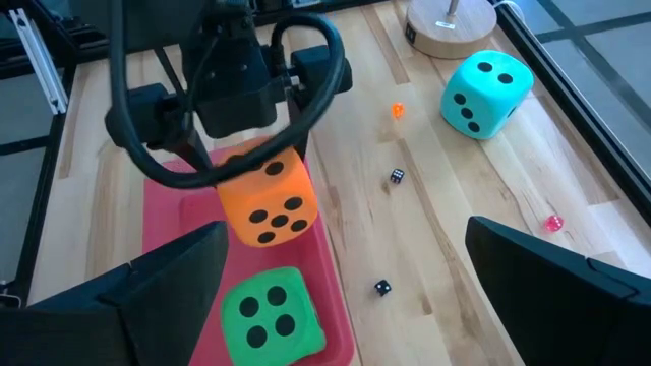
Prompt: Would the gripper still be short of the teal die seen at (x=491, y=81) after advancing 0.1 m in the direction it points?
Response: Yes

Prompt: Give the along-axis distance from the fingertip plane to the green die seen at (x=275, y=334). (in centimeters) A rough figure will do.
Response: 12 cm

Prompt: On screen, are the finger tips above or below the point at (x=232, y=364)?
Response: Above

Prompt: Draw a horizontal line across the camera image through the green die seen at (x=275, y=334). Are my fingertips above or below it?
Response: Above

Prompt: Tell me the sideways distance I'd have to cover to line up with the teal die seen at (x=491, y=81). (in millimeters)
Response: Right by 190 mm

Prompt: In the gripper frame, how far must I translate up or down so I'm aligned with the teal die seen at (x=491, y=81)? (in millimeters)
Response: Up by 30 mm

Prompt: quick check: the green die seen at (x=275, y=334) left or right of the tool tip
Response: Left

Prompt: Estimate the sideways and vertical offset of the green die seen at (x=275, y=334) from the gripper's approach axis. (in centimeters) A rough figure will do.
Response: Left by 5 cm, down by 16 cm

